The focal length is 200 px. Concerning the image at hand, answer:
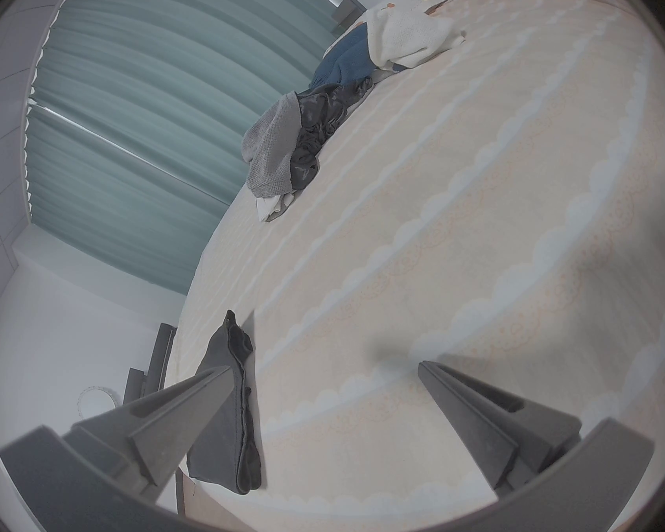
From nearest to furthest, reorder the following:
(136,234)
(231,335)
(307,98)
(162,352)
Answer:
(231,335) < (307,98) < (136,234) < (162,352)

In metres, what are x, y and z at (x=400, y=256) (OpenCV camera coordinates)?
(0.049, -0.007, 0.146)

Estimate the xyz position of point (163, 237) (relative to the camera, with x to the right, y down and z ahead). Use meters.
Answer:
(-1.752, -0.298, 1.710)

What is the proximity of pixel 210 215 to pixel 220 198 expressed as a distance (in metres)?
0.215

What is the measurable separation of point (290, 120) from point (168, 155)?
5.283 ft

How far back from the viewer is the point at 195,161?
1301 millimetres

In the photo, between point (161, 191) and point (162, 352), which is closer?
point (161, 191)

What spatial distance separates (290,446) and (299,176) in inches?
14.19

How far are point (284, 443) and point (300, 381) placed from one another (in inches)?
2.44

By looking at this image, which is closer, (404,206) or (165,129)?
(404,206)

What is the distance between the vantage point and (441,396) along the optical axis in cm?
7.0

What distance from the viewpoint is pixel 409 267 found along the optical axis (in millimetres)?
137

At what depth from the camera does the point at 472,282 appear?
0.102m

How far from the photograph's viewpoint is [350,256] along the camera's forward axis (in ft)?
0.605

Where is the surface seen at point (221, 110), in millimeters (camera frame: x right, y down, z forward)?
(-762, -1100, 1093)

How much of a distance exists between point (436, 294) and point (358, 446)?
0.108m

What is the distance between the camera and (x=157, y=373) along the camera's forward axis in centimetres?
163.1

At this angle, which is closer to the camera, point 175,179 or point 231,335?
point 231,335

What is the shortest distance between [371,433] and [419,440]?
0.032 meters

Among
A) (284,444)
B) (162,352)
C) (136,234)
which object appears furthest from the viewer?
(162,352)

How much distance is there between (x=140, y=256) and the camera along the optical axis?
1.775 m

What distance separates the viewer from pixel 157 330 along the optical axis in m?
1.989

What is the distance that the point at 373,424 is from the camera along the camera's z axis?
0.346ft
